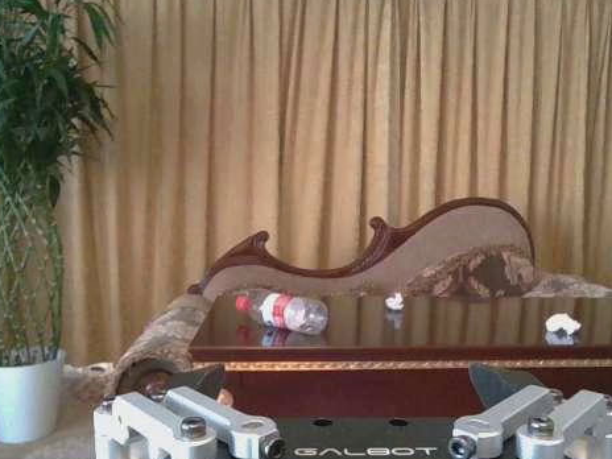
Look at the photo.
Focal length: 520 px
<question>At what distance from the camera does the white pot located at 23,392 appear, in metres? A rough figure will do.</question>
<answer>Roughly 2.20 metres</answer>
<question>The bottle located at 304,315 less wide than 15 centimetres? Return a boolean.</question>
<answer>True</answer>
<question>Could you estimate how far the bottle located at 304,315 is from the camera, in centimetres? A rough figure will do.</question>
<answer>Roughly 97 centimetres</answer>
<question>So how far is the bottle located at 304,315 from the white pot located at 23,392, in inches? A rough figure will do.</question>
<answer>Roughly 71 inches</answer>
